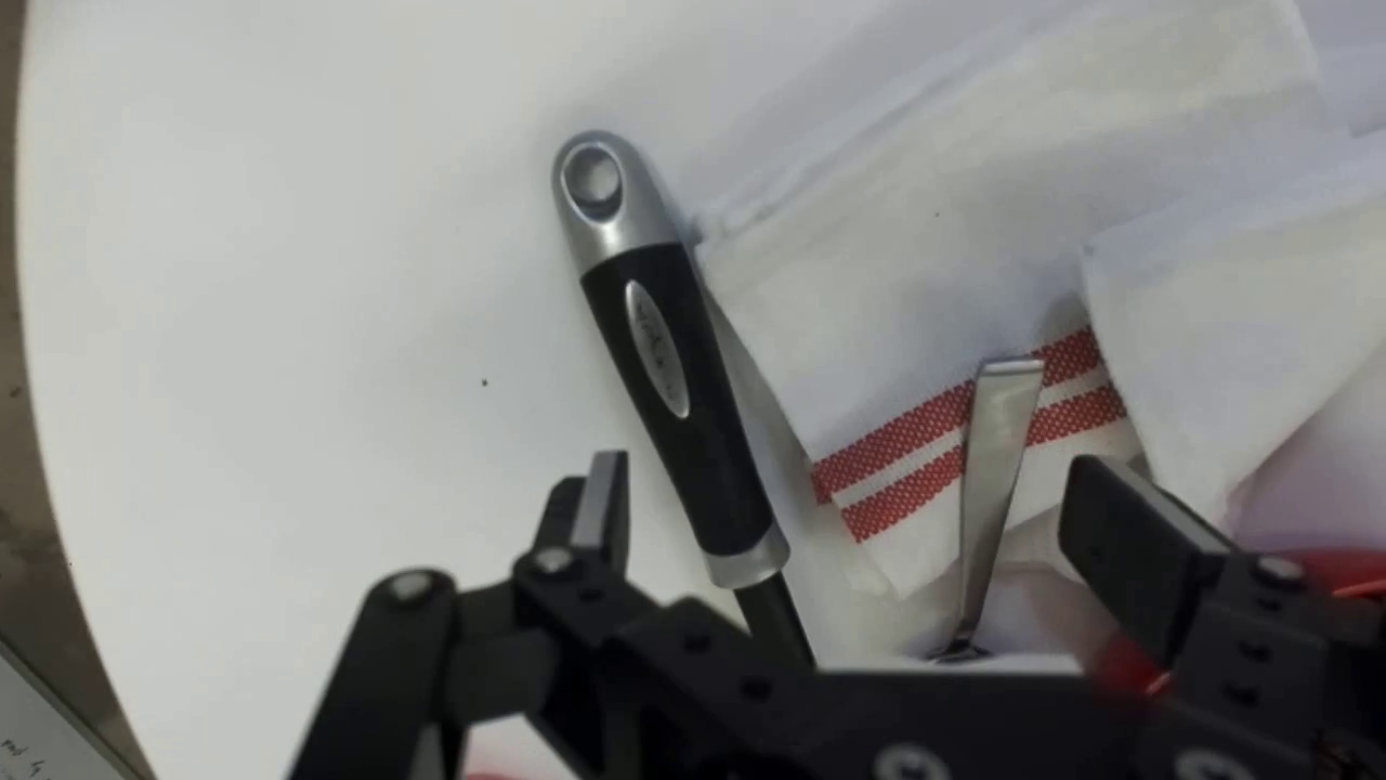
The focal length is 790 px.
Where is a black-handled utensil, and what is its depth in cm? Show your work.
Location: (642, 288)
Opposite edges: (642, 419), (729, 385)
Size in pixels = √((729 − 642)² + (419 − 385)²) = 93 px
Real size ≈ 2.5 cm
Distance from the camera = focal length × real size / size in pixels = 790 × 2.5 / 93 = 21.2 cm
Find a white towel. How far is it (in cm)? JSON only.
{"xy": [892, 250], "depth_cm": 19.6}
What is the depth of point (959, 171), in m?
0.188
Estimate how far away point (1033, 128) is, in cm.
18.1
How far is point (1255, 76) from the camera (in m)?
0.168
